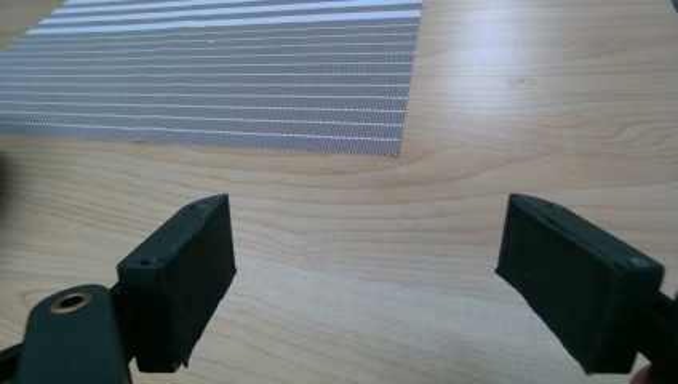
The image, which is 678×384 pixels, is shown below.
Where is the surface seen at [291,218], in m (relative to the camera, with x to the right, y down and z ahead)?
(-0.025, 0.015, 0.189)

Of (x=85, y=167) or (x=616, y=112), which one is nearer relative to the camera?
(x=616, y=112)

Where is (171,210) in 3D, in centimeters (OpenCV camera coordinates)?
(-9.9, 1.1, 20.7)

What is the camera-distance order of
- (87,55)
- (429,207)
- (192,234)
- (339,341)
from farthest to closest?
(87,55) → (429,207) → (339,341) → (192,234)

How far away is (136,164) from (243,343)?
6.01 inches

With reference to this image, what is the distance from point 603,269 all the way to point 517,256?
24 mm

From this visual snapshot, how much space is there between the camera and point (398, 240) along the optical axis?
0.170 m

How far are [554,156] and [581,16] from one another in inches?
5.31

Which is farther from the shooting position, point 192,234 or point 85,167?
point 85,167

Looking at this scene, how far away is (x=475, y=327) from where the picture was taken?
0.142 meters

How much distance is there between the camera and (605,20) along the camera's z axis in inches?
9.38

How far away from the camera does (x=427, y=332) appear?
14.4 centimetres

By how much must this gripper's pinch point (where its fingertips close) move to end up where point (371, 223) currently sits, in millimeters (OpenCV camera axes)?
(8, 10, 66)

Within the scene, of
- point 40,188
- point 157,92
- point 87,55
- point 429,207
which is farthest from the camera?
point 87,55

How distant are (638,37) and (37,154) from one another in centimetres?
42.9

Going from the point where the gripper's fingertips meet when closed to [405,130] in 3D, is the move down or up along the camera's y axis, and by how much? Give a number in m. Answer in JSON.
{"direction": "up", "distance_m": 0.044}

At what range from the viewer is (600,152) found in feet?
0.587

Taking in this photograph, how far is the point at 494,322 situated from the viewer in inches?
5.57

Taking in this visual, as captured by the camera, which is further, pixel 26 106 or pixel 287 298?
pixel 26 106

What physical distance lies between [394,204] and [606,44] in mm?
182

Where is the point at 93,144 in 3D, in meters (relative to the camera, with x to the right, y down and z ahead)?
(-0.182, -0.035, 0.257)

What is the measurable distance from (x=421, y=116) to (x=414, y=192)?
0.191 ft

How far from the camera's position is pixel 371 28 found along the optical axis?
284mm

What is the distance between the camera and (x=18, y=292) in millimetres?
191

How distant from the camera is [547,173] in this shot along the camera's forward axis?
0.177m

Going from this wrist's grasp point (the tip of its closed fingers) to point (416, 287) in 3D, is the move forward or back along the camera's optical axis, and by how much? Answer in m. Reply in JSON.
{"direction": "forward", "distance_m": 0.043}

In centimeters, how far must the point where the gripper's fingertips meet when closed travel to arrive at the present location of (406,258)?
6.2
